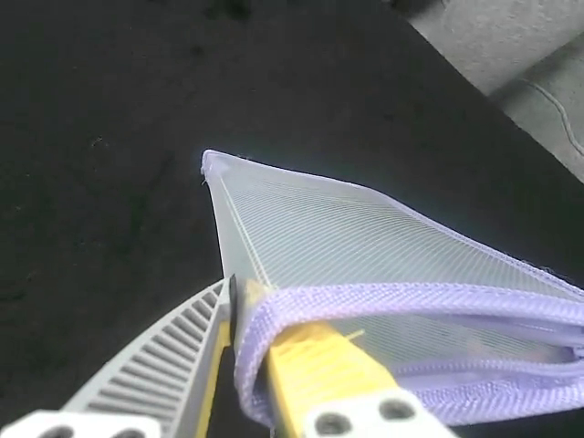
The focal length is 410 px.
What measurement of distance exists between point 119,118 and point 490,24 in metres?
0.406

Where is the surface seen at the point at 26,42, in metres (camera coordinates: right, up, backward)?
(-0.174, 0.116, -0.282)

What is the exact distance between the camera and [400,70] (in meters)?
0.326

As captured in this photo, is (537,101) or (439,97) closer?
(439,97)

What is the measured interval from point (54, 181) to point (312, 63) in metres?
0.198

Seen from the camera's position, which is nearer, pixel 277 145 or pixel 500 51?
pixel 277 145

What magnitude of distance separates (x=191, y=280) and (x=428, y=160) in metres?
0.193

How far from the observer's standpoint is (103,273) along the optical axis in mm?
254

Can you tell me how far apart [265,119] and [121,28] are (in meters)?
0.120

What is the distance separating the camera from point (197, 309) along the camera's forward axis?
0.371 feet

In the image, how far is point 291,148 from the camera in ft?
0.971

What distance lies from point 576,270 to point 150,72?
0.344 metres

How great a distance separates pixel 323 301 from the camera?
0.334 feet

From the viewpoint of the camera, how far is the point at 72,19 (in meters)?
0.292

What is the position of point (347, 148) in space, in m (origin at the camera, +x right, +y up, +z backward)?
(0.048, 0.048, -0.303)

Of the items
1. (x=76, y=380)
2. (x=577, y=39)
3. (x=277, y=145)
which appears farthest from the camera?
(x=577, y=39)

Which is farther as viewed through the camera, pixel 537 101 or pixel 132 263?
pixel 537 101

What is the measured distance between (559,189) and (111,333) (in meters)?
0.340

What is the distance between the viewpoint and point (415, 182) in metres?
0.306

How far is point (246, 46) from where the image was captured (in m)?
0.309

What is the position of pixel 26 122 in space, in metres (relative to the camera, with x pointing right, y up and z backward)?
(-0.165, 0.059, -0.269)

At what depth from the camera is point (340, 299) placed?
4.06 inches

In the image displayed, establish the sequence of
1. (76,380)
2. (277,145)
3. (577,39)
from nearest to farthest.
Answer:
(76,380)
(277,145)
(577,39)
